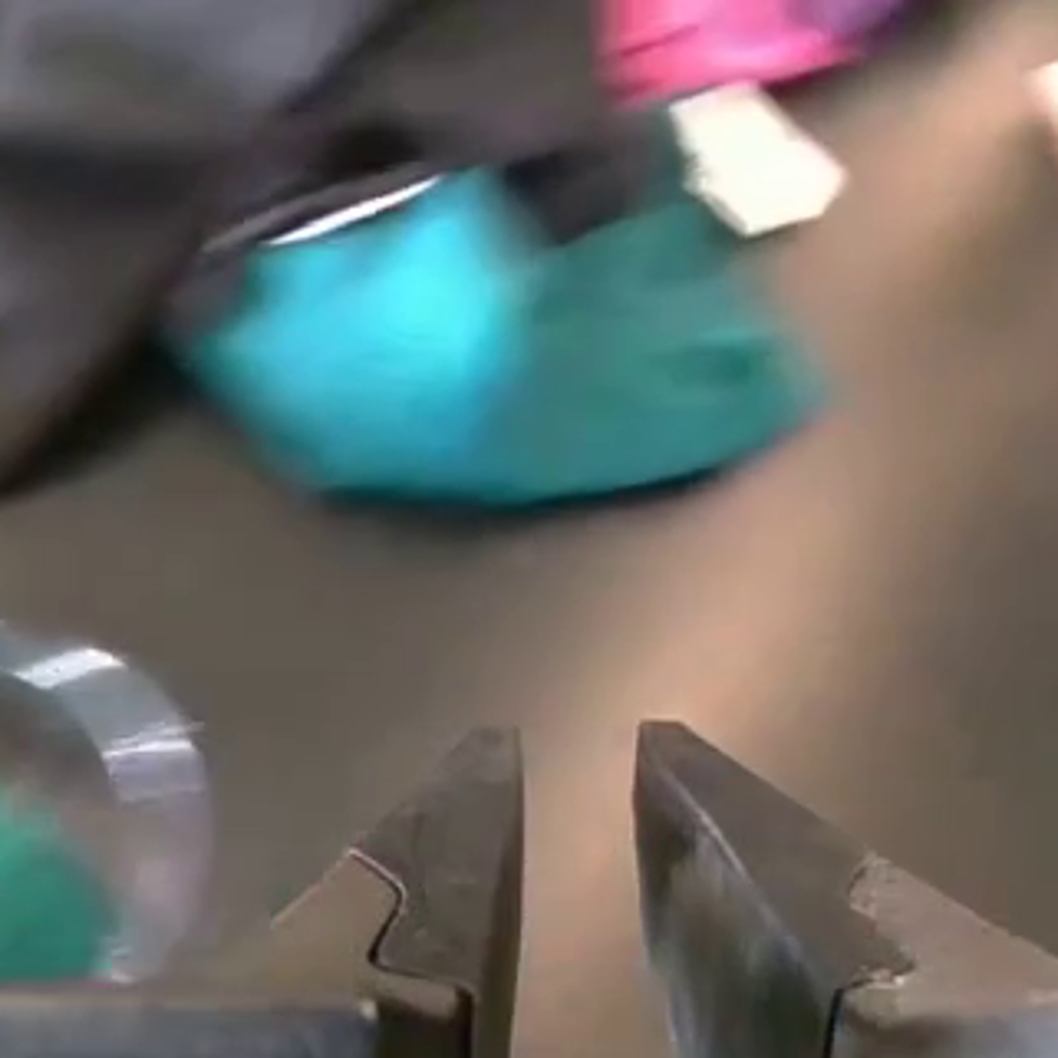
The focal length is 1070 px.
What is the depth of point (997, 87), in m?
0.398
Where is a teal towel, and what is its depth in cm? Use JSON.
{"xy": [449, 360], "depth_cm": 25.7}
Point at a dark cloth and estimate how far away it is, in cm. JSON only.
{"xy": [146, 113], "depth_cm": 25.0}
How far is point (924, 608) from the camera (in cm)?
30.5
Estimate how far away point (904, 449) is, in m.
0.326
